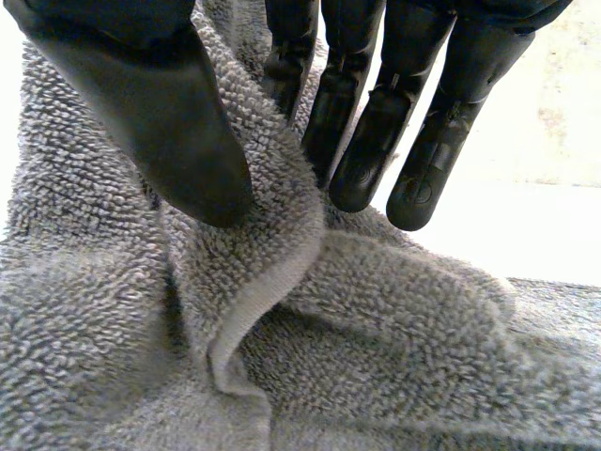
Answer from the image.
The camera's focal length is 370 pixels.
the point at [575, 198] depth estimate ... 50.2 centimetres.
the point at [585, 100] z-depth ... 54.9 centimetres.
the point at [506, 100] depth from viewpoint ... 61.3 centimetres.
